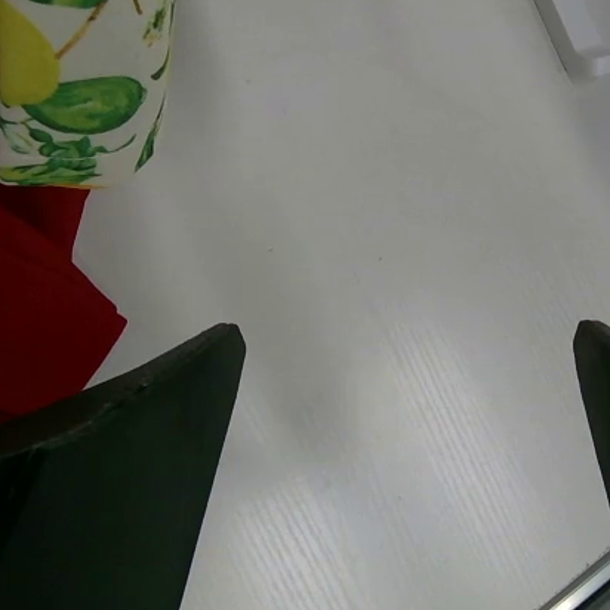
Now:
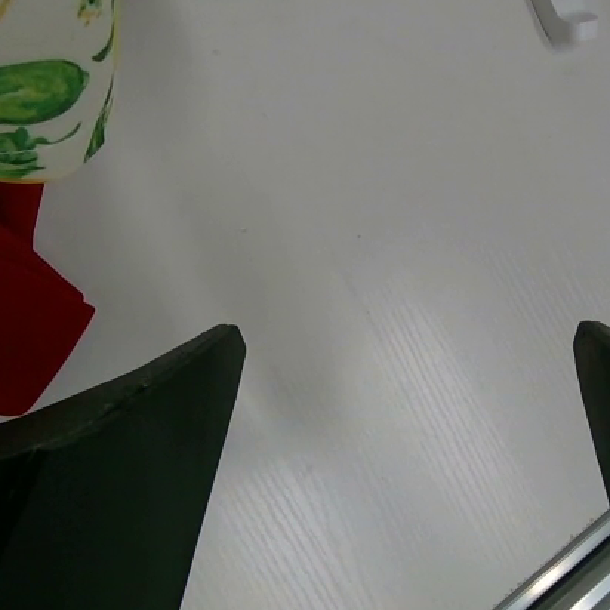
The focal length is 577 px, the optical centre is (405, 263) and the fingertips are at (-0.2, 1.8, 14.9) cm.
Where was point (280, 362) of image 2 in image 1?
[300, 377]
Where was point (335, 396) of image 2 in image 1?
[353, 413]
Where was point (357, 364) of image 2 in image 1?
[375, 383]
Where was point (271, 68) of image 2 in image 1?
[300, 97]
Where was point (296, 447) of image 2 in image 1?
[316, 463]
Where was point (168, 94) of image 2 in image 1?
[203, 119]
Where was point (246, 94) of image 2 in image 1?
[276, 120]
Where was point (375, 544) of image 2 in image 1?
[389, 562]
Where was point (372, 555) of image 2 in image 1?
[386, 574]
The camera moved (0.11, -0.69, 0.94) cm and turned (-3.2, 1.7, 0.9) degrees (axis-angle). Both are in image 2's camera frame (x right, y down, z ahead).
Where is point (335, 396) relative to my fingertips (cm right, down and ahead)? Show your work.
Match in image 1: (353, 413)
Lens distortion: small
Corrected for the turn = (353, 413) rotated by (3.2, -1.7, -0.9) degrees = (339, 380)
Shift in y = 380 − 396 = -16 px
Pixels from centre = 380 − 263 = 117 px
Depth = (focal length × move down − pixels from centre × move ahead) / shift = (577 × (-0.69) − 117 × 0.94) / (-16) = (-398.13 − 109.98) / (-16) = -508.11 / (-16) = 31.8 cm
Right of the camera = (x − centre x) × depth / focal length = (335 − 405) × 31.8 / 577 = -3.9 cm
Down from the camera = (y − centre y) × depth / focal length = (396 − 263) × 31.8 / 577 = 7.3 cm
From the fingertips = (right, down, depth) − fingertips = (-3.9, 7.3, 31.8) − (-0.2, 1.8, 14.9) = (-3.7, 5.5, 16.9) cm
Between the fingers? no
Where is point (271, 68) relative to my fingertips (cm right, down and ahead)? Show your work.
Match in image 1: (300, 97)
Lens distortion: small
Corrected for the turn = (300, 97) rotated by (3.2, -1.7, -0.9) degrees = (277, 62)
Shift in x = 277 − 271 = 6 px, too small to triangulate
Estimated depth ≈ 35.2 cm
Right of the camera = (x − centre x) × depth / focal length = (271 − 405) × 35.2 / 577 = -8.2 cm
Down from the camera = (y − centre y) × depth / focal length = (68 − 263) × 35.2 / 577 = -11.9 cm
From the fingertips = (right, down, depth) − fingertips = (-8.2, -11.9, 35.2) − (-0.2, 1.8, 14.9) = (-8.0, -13.7, 20.3) cm
Between the fingers? no
